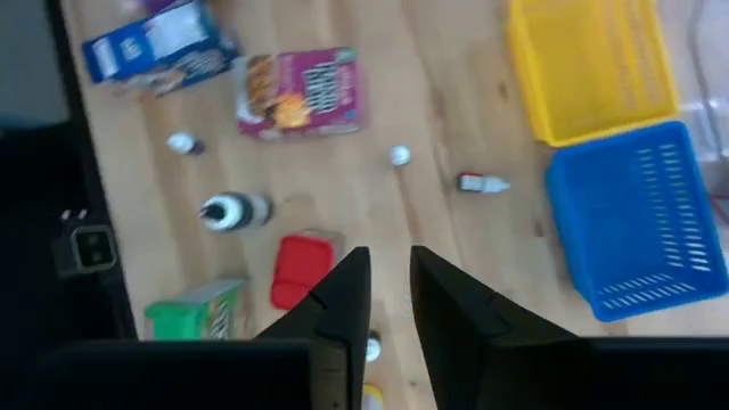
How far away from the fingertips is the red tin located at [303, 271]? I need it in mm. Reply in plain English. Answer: 212 mm from the fingertips.
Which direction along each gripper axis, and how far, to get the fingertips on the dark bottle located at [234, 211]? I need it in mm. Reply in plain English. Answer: Shift 115 mm left, 55 mm down and 186 mm forward.
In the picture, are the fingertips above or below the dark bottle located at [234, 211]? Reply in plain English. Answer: The fingertips appear below the dark bottle located at [234, 211] in the picture.
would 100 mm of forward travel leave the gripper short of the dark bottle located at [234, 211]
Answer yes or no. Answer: yes
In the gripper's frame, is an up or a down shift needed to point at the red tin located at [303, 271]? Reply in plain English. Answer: In the gripper's frame, the vertical direction toward the red tin located at [303, 271] is down.
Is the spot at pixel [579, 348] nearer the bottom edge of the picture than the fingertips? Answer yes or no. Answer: Yes.
